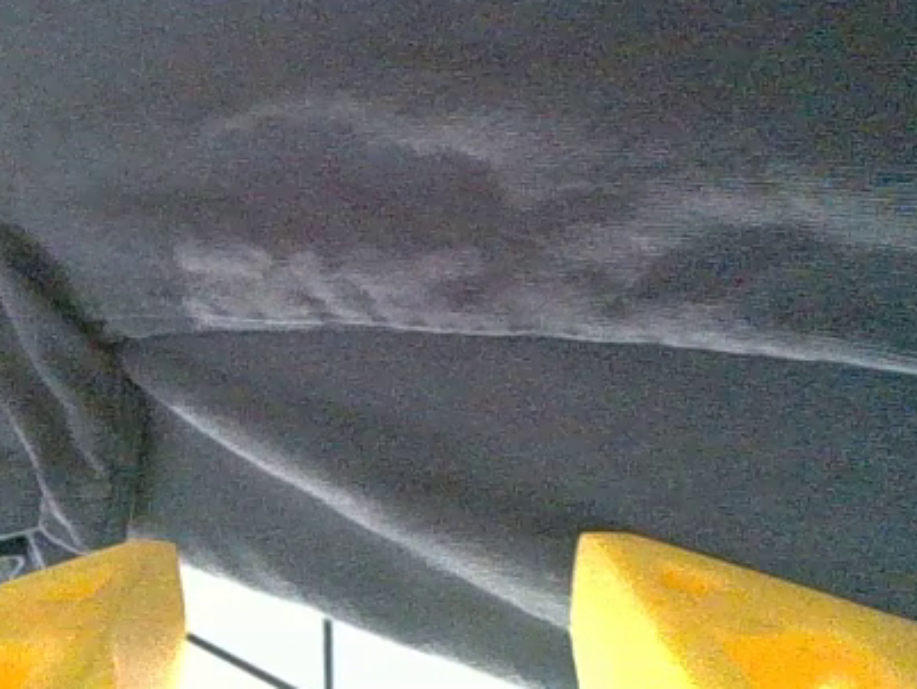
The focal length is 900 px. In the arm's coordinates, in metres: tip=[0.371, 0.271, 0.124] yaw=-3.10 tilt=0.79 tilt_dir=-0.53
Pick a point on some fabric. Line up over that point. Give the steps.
Fabric: at (436, 185)
Where the gripper would land: (732, 395)
Error right in the image: about -0.061 m
Error up in the image: about 0.041 m
Image right, in the arm's axes = (cos(yaw), sin(yaw)) = (cos(-3.10), sin(-3.10)) = (-0.999, -0.042)
Image up, in the arm's axes = (-sin(yaw), cos(yaw)) = (0.042, -0.999)
Move = error right * image right + error up * image up = -0.061 * (-0.999, -0.042) + 0.041 * (0.042, -0.999) = (0.063, -0.038) m
New position = tip + move = (0.371, 0.271) + (0.063, -0.038) = (0.434, 0.233) m
Distance to move = sqrt(0.063^2 + (-0.038)^2) = 0.074 m
Already lined up (within 0.02 m)? 0.074 >= 0.02, so no
